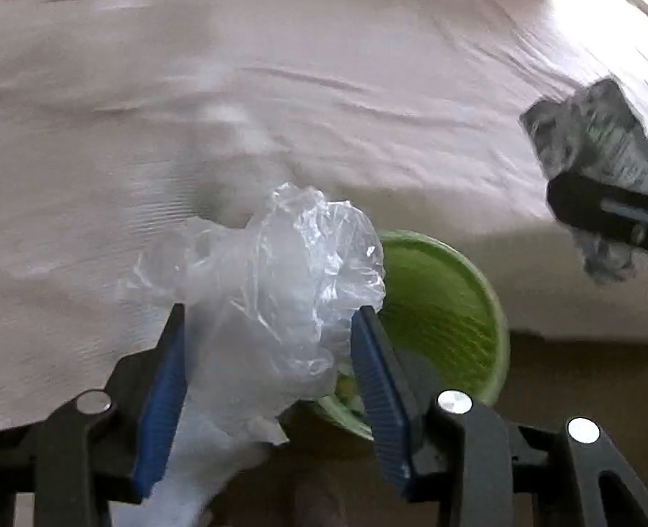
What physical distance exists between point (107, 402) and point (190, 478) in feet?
1.291

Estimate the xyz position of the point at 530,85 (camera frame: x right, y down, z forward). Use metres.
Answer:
(0.442, -0.355, 0.809)

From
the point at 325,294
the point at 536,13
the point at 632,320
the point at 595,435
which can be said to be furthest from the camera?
the point at 536,13

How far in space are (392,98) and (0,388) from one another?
0.687m

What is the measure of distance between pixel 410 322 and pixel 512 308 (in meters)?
0.214

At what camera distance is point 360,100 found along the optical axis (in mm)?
680

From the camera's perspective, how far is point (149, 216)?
207 millimetres

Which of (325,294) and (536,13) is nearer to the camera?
(325,294)

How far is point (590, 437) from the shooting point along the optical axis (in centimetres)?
7.0

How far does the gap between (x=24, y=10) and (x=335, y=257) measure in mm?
288

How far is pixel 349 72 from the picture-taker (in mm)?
703

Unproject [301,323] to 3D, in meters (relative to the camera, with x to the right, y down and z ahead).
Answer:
(-0.006, 0.017, 0.126)

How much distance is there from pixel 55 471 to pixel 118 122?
0.678 feet

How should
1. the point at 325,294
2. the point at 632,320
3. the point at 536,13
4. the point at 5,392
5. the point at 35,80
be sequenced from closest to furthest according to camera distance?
the point at 325,294 → the point at 5,392 → the point at 35,80 → the point at 632,320 → the point at 536,13

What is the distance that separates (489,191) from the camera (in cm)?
64.9

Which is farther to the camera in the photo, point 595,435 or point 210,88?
point 210,88

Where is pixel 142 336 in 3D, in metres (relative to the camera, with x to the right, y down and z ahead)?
(-0.085, 0.036, 0.198)

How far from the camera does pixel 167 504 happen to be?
0.344 metres

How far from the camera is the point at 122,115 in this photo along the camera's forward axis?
0.710ft

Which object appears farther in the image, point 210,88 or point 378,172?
point 378,172

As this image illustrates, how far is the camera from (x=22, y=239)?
180 mm

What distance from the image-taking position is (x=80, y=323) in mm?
173

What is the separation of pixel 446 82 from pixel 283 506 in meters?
0.905
